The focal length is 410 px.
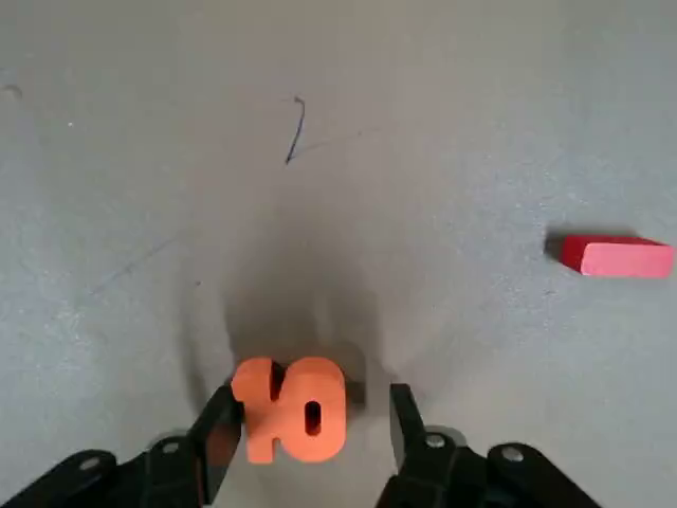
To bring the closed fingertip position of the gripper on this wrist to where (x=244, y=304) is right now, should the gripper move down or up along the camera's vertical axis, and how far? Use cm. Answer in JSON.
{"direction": "up", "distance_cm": 3.7}

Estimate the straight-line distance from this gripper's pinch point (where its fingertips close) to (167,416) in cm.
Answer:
5.9

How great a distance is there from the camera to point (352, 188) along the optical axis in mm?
140

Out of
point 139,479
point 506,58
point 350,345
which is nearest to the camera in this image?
point 139,479

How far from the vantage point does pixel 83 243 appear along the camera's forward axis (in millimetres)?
140

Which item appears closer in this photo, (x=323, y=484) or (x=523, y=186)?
(x=523, y=186)

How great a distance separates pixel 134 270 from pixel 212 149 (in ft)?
0.167

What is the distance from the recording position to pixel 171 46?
127mm

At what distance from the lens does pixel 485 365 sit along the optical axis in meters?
0.158

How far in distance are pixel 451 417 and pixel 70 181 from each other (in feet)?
0.537

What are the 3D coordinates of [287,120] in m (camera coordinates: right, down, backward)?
(-0.017, -0.044, -0.133)

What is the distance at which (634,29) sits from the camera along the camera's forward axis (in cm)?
13.2

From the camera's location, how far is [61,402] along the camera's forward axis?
0.155 metres

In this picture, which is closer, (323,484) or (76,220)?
(76,220)

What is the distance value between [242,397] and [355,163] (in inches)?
3.50

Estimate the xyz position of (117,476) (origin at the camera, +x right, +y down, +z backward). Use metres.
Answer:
(-0.055, 0.055, -0.101)

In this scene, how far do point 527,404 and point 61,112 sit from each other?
0.198m

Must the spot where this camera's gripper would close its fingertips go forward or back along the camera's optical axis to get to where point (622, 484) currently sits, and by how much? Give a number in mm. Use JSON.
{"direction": "forward", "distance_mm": 19}

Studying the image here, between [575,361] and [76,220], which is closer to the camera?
[76,220]

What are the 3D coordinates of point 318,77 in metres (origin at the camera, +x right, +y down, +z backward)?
(-0.007, -0.057, -0.131)

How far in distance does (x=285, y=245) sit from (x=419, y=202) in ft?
0.160

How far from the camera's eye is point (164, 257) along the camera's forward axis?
14.3cm

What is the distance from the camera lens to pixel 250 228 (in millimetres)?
141

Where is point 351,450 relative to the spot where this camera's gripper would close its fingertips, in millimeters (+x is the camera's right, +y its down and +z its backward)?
(13, 24, -9)

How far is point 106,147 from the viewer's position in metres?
0.133

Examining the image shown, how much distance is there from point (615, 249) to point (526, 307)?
3.5 cm

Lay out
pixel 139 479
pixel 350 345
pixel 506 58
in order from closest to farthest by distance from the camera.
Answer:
pixel 139 479 < pixel 506 58 < pixel 350 345
